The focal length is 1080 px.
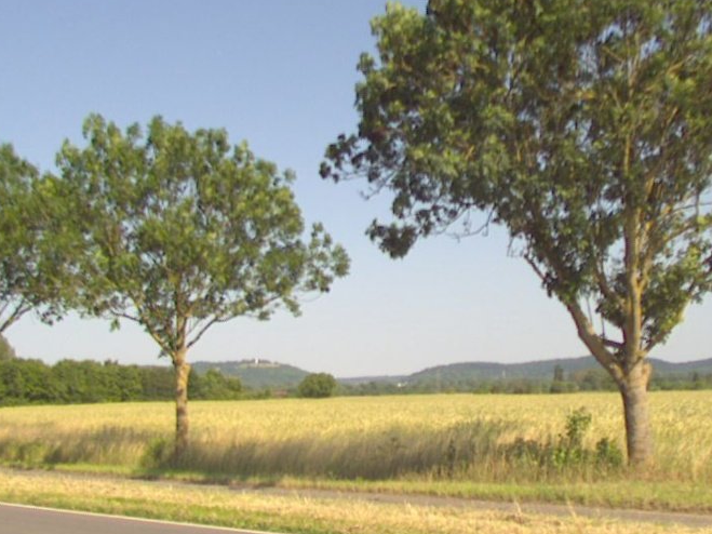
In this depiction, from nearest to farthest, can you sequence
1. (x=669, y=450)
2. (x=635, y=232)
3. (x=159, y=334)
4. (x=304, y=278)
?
(x=635, y=232) → (x=669, y=450) → (x=304, y=278) → (x=159, y=334)

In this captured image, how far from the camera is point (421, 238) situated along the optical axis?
20410mm

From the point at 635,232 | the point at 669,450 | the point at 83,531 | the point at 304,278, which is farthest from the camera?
the point at 304,278

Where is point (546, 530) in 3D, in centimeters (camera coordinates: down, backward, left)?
(328, -1361, -245)

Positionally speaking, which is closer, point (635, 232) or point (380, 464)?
point (635, 232)

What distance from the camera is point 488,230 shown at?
2222 centimetres

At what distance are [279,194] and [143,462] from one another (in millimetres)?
8178

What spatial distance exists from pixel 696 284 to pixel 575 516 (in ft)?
16.6

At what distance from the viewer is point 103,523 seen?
46.3 ft

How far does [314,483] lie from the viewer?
2315 centimetres

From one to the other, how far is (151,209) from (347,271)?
5510 mm

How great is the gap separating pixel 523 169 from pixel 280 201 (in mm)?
10971

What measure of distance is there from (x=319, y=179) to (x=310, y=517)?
8899 mm

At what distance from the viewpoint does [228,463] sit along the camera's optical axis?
27104 mm

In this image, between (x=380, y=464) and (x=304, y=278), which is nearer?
(x=380, y=464)

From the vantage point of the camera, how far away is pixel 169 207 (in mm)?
31134

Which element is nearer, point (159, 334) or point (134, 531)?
point (134, 531)

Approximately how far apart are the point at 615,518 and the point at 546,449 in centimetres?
867

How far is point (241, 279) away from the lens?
1222 inches

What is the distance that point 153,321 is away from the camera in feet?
97.1

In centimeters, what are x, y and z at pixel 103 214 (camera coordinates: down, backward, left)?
(-125, -2734, 635)

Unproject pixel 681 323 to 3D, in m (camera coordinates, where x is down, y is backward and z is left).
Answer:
(0.97, -18.88, -5.69)

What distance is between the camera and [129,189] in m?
27.7
